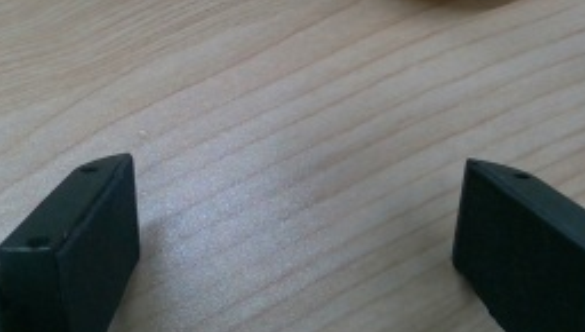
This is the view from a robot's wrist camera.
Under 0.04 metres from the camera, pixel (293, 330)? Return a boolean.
False
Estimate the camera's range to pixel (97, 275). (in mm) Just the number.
74
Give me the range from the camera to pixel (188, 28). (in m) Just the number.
0.135
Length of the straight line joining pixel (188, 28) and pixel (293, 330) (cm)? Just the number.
8.4
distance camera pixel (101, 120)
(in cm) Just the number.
11.9
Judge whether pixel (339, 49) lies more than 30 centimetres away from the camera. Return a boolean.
False
